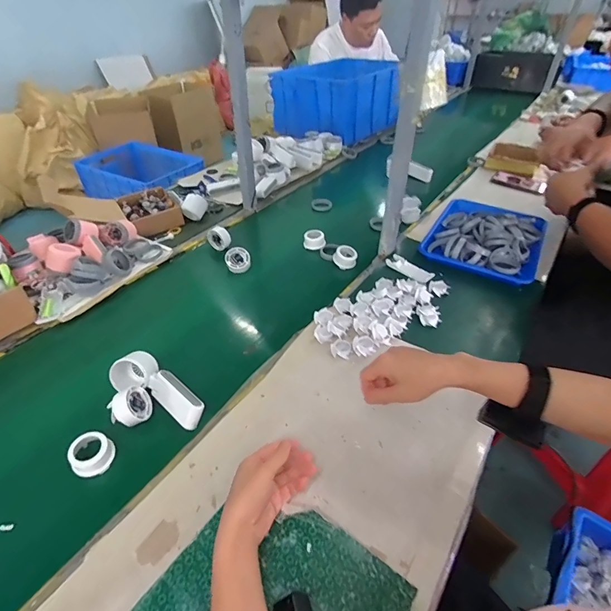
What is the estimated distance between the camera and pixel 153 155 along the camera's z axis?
2.392 meters

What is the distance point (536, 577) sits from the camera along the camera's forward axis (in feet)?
3.286

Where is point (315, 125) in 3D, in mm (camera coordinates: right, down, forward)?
(40, -703, 1483)

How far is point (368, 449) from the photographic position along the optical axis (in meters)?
0.528

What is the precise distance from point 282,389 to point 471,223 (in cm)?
63.0

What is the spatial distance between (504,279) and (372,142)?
37.83 inches

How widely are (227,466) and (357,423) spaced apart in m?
0.193

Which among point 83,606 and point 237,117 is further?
point 237,117

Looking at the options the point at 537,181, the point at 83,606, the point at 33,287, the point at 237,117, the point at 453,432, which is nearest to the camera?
the point at 83,606

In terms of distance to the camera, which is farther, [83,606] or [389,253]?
[389,253]

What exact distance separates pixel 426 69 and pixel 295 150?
0.633m

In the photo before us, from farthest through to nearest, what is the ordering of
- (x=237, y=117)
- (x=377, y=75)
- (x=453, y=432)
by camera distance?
(x=377, y=75), (x=237, y=117), (x=453, y=432)

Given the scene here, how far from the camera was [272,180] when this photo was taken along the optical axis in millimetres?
1133

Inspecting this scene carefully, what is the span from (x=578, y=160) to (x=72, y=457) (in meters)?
1.067

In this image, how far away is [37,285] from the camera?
0.777 m

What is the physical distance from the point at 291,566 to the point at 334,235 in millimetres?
1150

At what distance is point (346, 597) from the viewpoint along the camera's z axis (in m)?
0.399

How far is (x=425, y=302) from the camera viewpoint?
2.466ft

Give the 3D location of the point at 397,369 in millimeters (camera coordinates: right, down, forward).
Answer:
(112, 79, 464)

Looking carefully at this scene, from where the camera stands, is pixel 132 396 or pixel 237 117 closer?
pixel 132 396

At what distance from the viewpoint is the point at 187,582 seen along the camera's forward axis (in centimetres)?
40.7

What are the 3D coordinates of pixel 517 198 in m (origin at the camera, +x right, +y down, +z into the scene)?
(0.653, -0.331, 1.171)

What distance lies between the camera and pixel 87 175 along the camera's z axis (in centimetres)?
219.0
